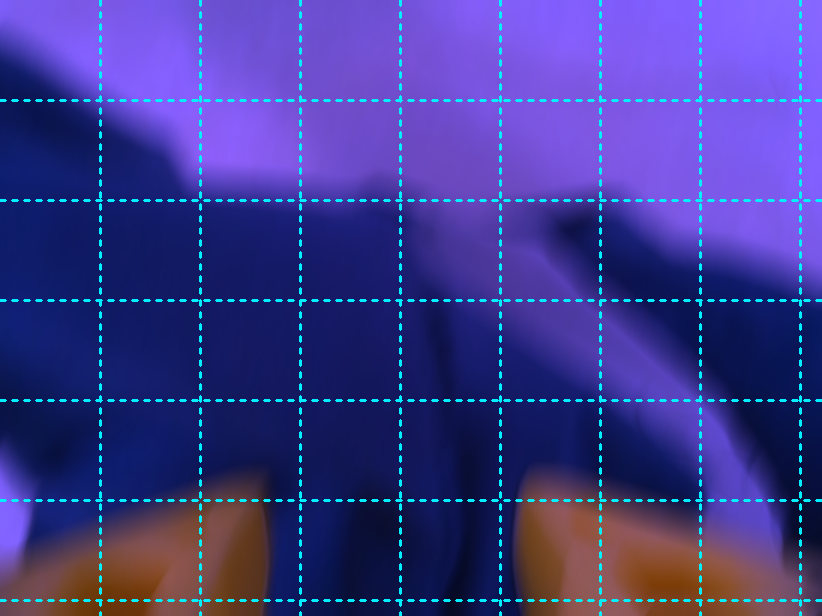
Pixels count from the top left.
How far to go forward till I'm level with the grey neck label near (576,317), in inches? 5.0
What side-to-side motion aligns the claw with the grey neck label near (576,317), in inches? right 2.5
